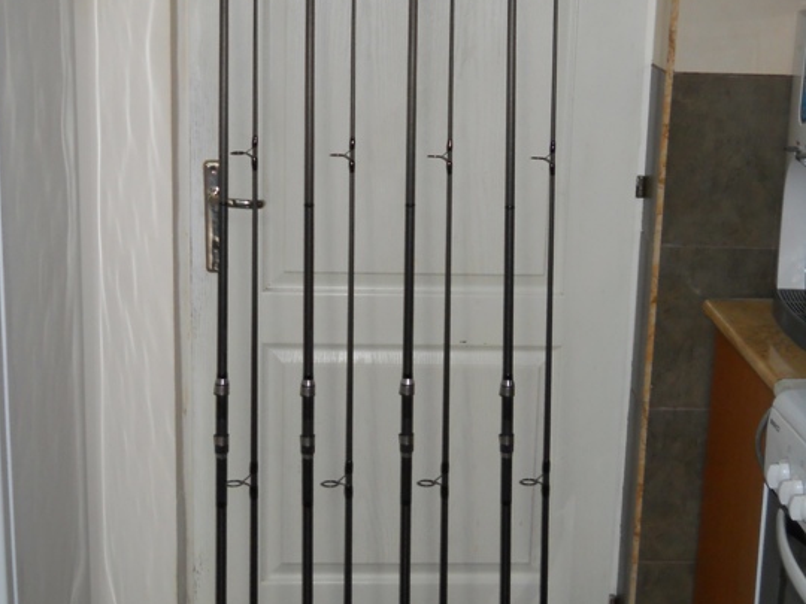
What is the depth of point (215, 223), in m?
2.593
